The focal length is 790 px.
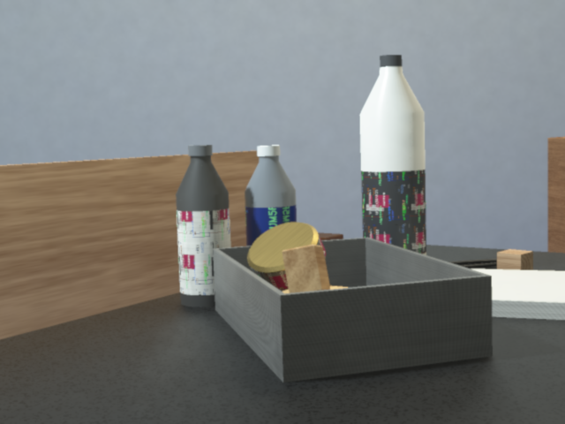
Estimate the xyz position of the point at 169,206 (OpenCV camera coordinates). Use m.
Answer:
(-0.201, -0.010, 1.394)

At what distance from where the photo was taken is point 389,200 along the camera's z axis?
3.440ft

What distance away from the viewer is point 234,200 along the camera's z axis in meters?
1.540

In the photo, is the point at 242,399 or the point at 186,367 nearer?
the point at 242,399

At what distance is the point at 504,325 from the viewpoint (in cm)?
82.8

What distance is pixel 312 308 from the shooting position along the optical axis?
667 mm

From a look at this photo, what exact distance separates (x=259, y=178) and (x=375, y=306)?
1.221ft

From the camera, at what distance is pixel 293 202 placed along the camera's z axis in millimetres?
1025

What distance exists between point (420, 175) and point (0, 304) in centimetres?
61.9

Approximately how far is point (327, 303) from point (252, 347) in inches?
5.31

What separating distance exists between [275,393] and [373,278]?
36.2cm

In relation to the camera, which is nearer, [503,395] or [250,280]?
[503,395]

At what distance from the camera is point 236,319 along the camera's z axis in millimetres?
838

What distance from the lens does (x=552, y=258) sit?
1.236 meters

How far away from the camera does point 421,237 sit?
1067 millimetres

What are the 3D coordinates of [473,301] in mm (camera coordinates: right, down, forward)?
(173, 81, 709)

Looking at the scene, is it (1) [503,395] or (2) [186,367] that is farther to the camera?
(2) [186,367]
